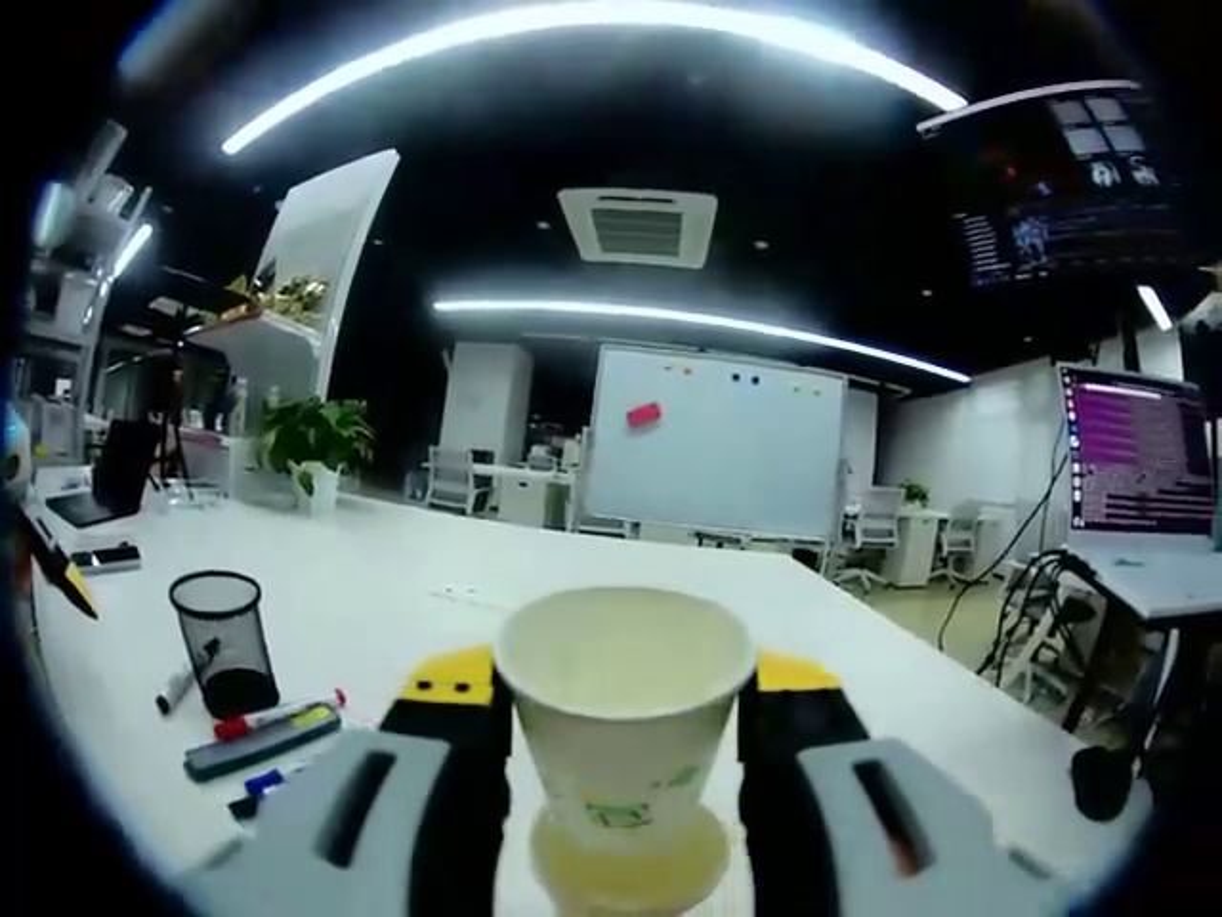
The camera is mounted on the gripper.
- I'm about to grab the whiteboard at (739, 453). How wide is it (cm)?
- 58 cm
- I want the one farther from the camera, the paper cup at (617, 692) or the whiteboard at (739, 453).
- the whiteboard
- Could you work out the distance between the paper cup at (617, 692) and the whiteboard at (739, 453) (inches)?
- 49 in
